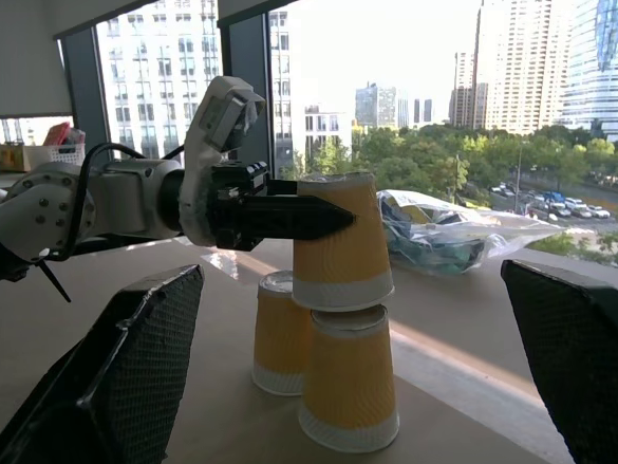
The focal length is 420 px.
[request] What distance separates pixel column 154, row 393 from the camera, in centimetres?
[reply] about 7.3 centimetres
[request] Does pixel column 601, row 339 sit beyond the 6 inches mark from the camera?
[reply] no
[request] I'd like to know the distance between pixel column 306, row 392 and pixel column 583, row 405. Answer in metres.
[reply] about 0.243 metres
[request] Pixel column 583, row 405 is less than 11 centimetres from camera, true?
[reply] yes
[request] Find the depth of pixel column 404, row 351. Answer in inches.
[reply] about 15.5 inches
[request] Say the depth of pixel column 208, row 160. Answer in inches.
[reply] about 11.0 inches
